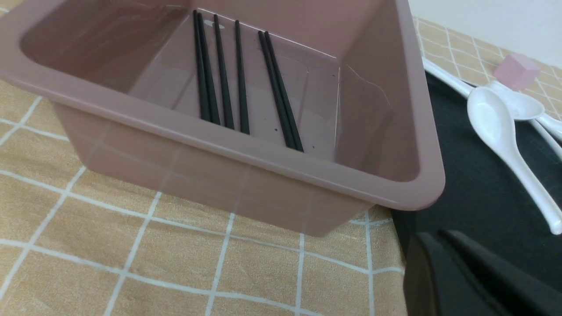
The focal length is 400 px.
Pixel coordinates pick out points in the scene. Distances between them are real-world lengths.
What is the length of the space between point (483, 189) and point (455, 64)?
24.3cm

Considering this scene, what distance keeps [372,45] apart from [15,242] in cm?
31.4

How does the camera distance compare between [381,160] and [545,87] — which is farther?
[545,87]

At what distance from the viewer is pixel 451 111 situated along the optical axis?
43.0cm

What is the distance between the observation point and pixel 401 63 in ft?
0.958

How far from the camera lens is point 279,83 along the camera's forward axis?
374mm

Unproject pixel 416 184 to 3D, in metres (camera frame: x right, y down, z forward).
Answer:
(0.066, 0.011, 0.197)

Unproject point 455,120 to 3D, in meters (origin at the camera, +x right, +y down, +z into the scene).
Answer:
(0.182, -0.045, 0.420)

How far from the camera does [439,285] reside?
8.9cm

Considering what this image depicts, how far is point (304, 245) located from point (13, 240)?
16.3cm

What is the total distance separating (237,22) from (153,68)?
129mm

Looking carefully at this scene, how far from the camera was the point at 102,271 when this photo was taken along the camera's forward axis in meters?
0.209

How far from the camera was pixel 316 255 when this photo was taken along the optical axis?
0.842 ft

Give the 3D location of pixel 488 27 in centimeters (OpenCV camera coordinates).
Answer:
(32.0, -21.1, 61.9)

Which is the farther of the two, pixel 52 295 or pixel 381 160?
pixel 381 160

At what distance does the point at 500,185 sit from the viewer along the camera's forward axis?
36.6 centimetres

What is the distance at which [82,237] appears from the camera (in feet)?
0.714

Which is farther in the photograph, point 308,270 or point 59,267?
point 308,270

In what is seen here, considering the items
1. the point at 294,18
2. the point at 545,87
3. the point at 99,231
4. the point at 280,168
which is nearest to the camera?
the point at 280,168

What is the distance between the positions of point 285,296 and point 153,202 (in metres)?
0.098

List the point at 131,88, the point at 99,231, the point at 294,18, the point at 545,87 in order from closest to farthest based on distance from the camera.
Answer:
1. the point at 99,231
2. the point at 131,88
3. the point at 294,18
4. the point at 545,87

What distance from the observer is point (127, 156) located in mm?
220

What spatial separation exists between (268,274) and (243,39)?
10.33 inches
